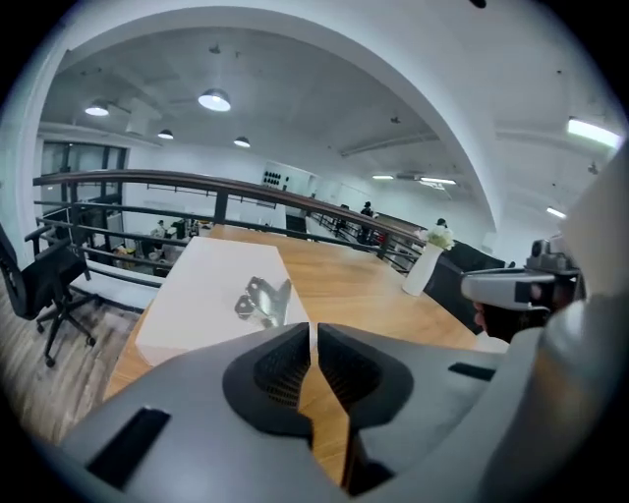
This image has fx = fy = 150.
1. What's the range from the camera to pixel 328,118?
approx. 12 feet
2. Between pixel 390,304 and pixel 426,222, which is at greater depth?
pixel 426,222
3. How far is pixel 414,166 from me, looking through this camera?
approx. 15 feet
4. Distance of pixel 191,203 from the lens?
approx. 16 feet
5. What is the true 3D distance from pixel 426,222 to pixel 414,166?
approx. 7 feet
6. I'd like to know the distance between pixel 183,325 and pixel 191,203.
approx. 23 feet
